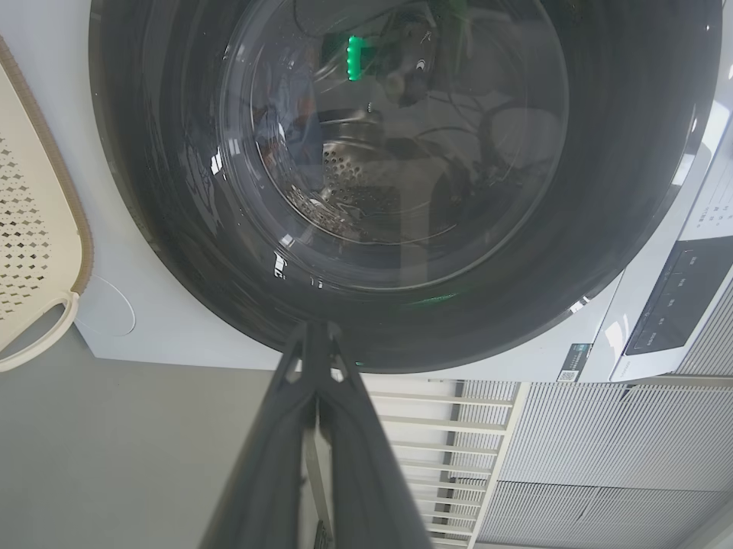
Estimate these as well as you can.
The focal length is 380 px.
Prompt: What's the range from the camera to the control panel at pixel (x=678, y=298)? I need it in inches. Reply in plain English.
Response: The control panel at pixel (x=678, y=298) has a depth from the camera of 16 in.

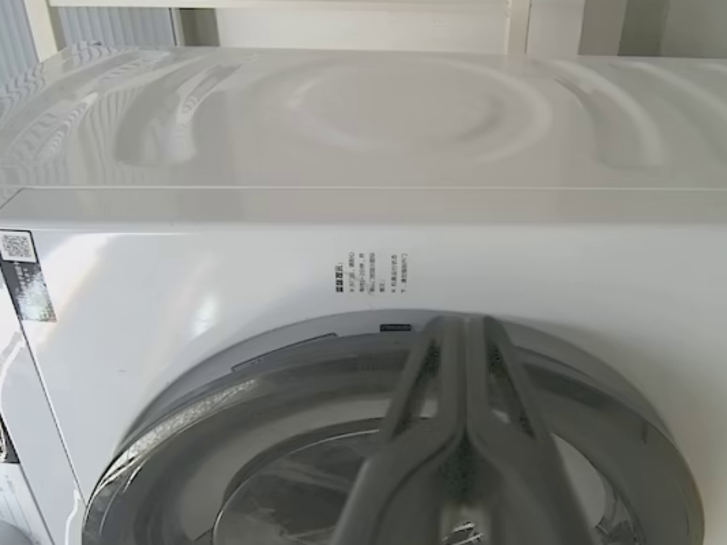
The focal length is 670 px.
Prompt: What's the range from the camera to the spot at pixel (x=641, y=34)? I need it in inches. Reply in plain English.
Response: The spot at pixel (x=641, y=34) has a depth from the camera of 38 in.

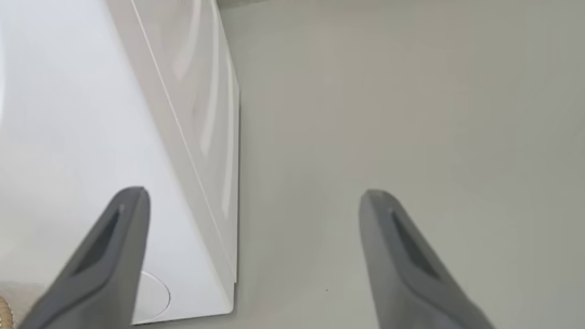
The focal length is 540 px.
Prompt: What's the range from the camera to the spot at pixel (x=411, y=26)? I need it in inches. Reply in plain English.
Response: The spot at pixel (x=411, y=26) has a depth from the camera of 35 in.

